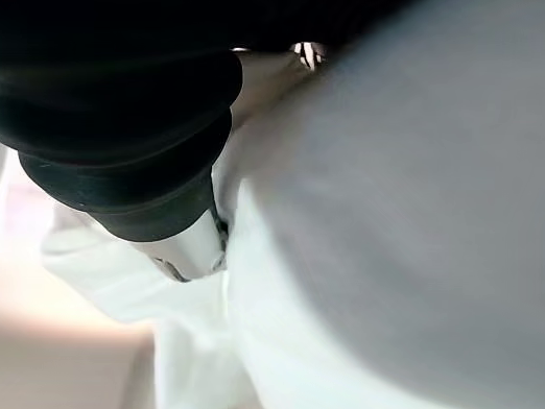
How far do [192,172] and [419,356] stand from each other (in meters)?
0.056

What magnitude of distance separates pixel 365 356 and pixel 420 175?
39mm

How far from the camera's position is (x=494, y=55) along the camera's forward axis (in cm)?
7.0

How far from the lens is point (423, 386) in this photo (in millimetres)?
61

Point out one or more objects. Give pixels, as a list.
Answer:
- white cloth (399, 281)

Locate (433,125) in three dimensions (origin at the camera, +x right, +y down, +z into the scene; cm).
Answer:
(3.4, -1.7, 7.1)

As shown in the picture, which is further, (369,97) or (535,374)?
(369,97)

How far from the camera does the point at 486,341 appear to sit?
5.8 cm

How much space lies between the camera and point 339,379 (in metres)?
0.072

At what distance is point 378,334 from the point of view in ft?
0.217

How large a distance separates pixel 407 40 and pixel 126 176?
0.067 metres

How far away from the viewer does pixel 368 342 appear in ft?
0.218

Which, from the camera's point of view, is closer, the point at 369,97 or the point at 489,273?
the point at 489,273

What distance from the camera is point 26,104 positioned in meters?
0.049

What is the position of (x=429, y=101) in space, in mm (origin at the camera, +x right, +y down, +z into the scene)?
(34, -22, 73)

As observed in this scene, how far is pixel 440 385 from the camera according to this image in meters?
0.060

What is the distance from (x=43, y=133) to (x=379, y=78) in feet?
0.224
